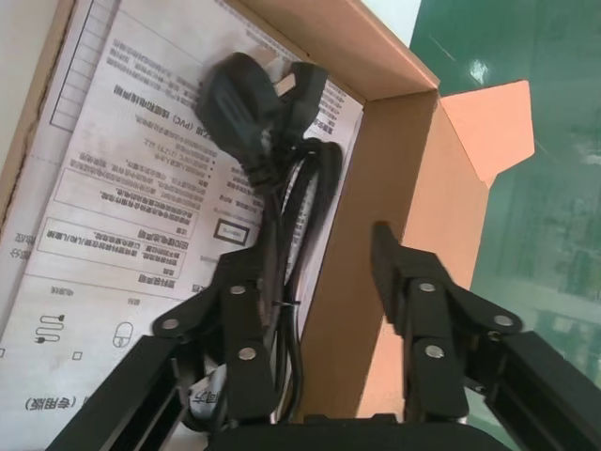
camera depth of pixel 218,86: 0.184 m
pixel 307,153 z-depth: 0.202 m
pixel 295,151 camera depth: 0.202 m
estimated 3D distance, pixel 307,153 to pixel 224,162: 0.043 m
